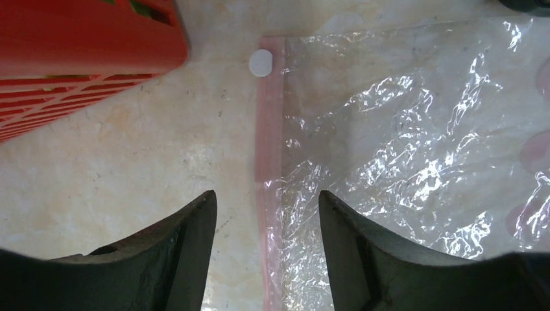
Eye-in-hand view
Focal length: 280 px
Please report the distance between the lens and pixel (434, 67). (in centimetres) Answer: approx. 15.2 cm
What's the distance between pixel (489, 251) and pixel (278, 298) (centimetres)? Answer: approx. 14.2 cm
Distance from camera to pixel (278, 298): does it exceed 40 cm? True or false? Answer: false
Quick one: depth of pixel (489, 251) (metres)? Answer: approx. 0.167 m
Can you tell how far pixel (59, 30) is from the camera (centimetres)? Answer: approx. 8.6 cm
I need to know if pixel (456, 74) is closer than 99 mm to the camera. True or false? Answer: false
